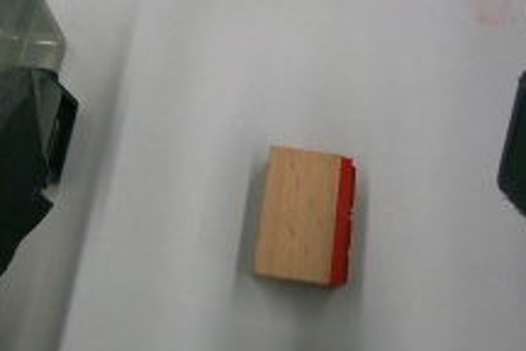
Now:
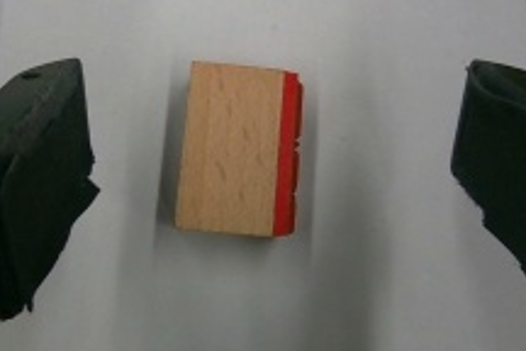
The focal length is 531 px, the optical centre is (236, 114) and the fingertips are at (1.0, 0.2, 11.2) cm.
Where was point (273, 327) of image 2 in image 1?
out of view
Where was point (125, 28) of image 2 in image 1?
[219, 120]
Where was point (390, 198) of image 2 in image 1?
[430, 265]
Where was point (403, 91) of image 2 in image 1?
[440, 177]
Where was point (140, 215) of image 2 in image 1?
[224, 266]
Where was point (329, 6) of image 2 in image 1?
[379, 108]
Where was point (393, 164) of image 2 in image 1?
[432, 236]
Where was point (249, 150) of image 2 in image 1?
[313, 215]
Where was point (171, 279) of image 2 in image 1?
[247, 319]
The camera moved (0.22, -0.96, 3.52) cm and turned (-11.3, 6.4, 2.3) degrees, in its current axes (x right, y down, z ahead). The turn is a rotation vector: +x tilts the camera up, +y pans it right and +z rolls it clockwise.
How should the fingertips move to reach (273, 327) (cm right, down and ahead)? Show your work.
In image 1: out of view, so can't triangulate
Depth by eye ~ 11.7 cm
Right of the camera = (x - centre x) * depth / focal length = (273 - 236) * 11.7 / 531 = 0.8 cm
Down from the camera = (y - centre y) * depth / focal length = (327 - 114) * 11.7 / 531 = 4.7 cm
From the fingertips = (right, down, depth) - fingertips = (0.8, 4.7, 11.7) - (1.0, 0.2, 11.2) = (-0.2, 4.5, 0.5) cm
Between the fingers? no
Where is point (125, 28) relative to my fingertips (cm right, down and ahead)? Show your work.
In image 1: (219, 120)
Lens distortion: small
Corrected for the turn = (219, 120) rotated by (11.3, -6.4, -2.3) degrees = (156, 15)
Parallax in x = 156 - 125 = 31 px
Pixels from centre = 156 - 236 = -80 px
Depth = (focal length * move right - pixels from centre * move ahead) / parallax = (531 * 0.22 - (-80) * 3.52) / 31 = (116.82 - (-281.6)) / 31 = 398.42 / 31 = 12.9 cm
Right of the camera = (x - centre x) * depth / focal length = (125 - 236) * 12.9 / 531 = -2.7 cm
Down from the camera = (y - centre y) * depth / focal length = (28 - 114) * 12.9 / 531 = -2.1 cm
From the fingertips = (right, down, depth) - fingertips = (-2.7, -2.1, 12.9) - (1.0, 0.2, 11.2) = (-3.7, -2.3, 1.7) cm
Between the fingers? no
